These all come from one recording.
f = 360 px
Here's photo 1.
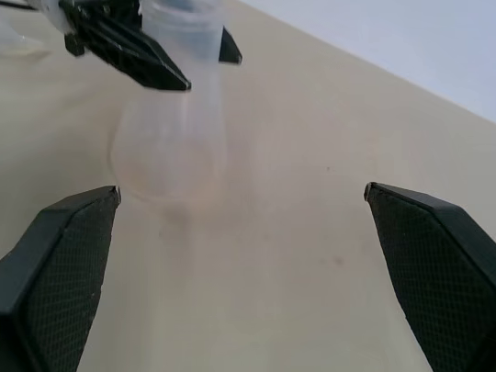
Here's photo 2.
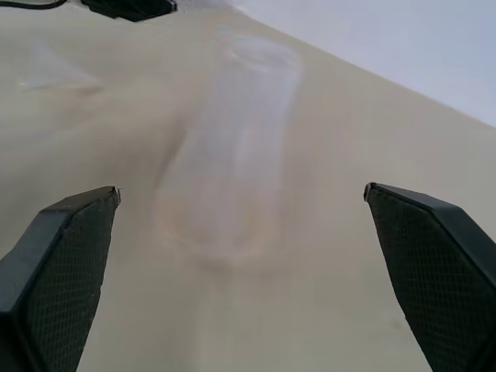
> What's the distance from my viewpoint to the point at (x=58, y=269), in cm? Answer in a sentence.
In camera coordinates, the point at (x=58, y=269) has a depth of 6.4 cm.
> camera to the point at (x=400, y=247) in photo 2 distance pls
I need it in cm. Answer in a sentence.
The range from the camera to the point at (x=400, y=247) in photo 2 is 8.7 cm.
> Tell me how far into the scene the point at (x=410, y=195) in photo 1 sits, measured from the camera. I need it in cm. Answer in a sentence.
The point at (x=410, y=195) in photo 1 has a depth from the camera of 8.6 cm.
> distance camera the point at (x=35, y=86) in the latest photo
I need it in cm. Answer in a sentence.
The distance from the camera to the point at (x=35, y=86) in the latest photo is 38.4 cm.
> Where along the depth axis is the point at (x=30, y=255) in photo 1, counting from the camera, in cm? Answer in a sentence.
The scene depth at the point at (x=30, y=255) in photo 1 is 6.1 cm.
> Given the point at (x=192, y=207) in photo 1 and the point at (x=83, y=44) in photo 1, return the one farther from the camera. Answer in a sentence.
Measured from the camera, the farther of the point at (x=192, y=207) in photo 1 and the point at (x=83, y=44) in photo 1 is the point at (x=192, y=207) in photo 1.
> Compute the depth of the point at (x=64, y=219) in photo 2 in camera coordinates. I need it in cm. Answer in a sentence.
The scene depth at the point at (x=64, y=219) in photo 2 is 6.9 cm.
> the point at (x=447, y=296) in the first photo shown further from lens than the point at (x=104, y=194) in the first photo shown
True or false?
False.
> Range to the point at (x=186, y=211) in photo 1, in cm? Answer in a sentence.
The distance from the camera to the point at (x=186, y=211) in photo 1 is 27.3 cm.
